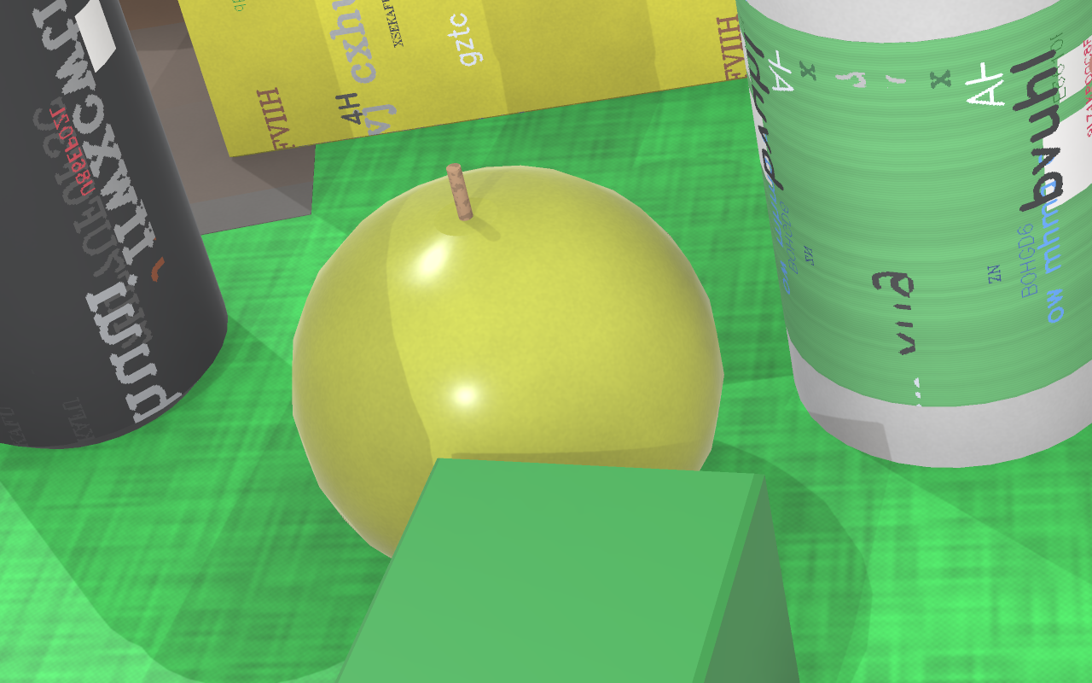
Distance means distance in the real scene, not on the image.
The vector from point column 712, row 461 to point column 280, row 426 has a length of 9 centimeters.
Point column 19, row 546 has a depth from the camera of 44 centimeters.
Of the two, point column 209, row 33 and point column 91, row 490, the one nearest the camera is point column 91, row 490.
